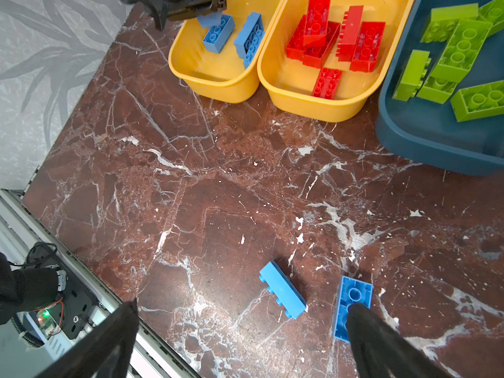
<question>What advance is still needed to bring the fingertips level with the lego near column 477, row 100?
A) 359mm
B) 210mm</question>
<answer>B) 210mm</answer>
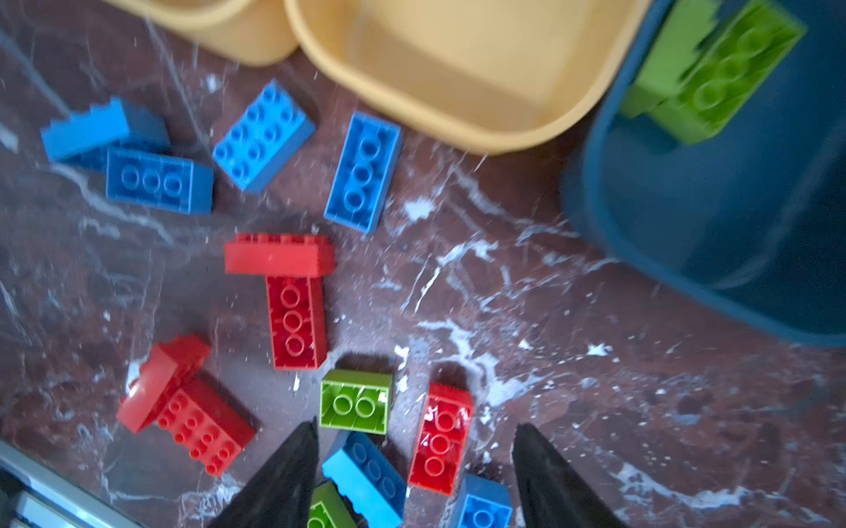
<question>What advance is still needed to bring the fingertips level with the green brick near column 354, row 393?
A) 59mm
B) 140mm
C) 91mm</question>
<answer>C) 91mm</answer>
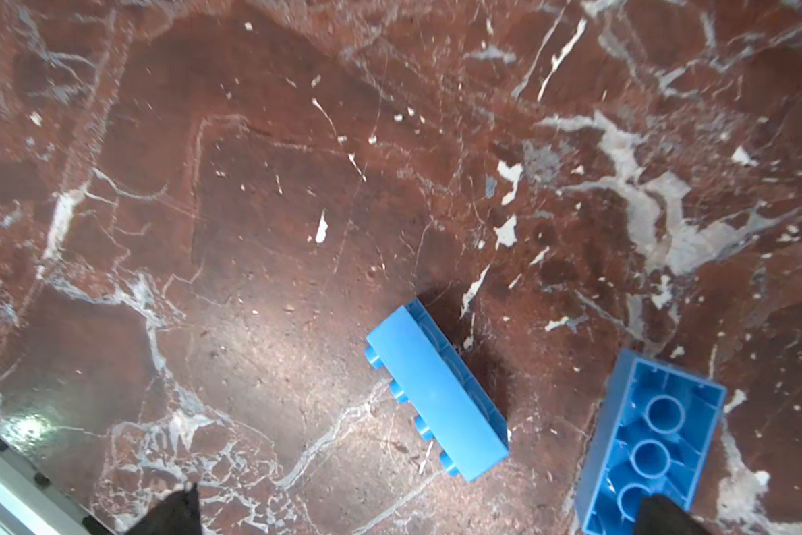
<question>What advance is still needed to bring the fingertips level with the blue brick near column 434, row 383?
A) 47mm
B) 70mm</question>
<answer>B) 70mm</answer>
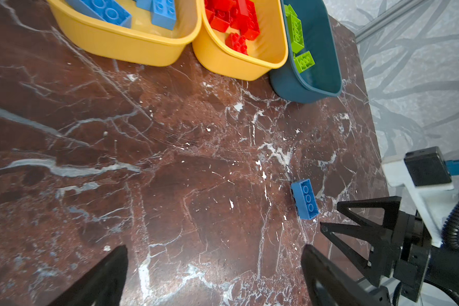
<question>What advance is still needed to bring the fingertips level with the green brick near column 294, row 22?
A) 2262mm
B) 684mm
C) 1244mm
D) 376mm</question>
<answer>D) 376mm</answer>
